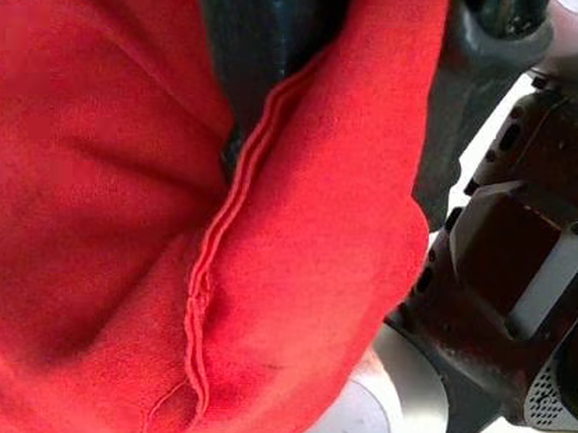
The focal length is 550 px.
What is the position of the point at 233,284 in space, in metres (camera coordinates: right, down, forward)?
(-0.007, 0.009, 0.068)

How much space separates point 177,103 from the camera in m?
0.106

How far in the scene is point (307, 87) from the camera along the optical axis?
5.8 cm

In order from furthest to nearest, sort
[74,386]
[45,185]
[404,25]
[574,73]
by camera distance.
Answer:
[574,73] → [45,185] → [74,386] → [404,25]

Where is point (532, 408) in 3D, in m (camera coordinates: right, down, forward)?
(0.080, 0.063, 0.173)

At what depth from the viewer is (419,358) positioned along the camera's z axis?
258 mm

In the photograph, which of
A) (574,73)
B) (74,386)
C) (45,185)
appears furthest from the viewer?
(574,73)

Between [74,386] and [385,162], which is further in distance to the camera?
[74,386]

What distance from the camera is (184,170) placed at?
0.100 m

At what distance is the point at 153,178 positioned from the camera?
0.334 ft

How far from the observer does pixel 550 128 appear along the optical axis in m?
0.219

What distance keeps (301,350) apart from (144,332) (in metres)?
0.027

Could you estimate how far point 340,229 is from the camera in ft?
0.192

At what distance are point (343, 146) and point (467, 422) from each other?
255 millimetres

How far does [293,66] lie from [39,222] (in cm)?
7.9

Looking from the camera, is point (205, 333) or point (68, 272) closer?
point (205, 333)

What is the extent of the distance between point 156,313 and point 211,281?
0.013 meters

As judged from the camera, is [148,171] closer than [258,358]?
No

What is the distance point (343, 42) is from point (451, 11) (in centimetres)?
1.2

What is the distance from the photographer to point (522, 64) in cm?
6.5

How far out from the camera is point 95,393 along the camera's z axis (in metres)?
0.088

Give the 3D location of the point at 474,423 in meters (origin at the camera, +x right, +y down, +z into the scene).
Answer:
(0.095, 0.107, 0.272)
